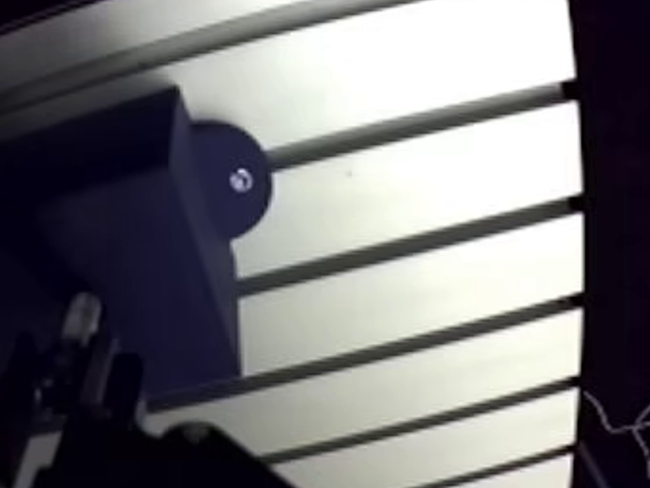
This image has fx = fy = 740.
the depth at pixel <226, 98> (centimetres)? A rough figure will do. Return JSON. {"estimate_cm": 25}
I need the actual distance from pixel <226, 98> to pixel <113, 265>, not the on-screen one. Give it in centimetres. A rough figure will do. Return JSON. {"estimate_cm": 8}
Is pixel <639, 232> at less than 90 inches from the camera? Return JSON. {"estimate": true}
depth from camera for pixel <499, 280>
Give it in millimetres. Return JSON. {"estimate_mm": 308}
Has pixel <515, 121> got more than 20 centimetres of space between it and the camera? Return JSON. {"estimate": true}
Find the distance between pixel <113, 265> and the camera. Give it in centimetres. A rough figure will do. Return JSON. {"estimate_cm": 20}
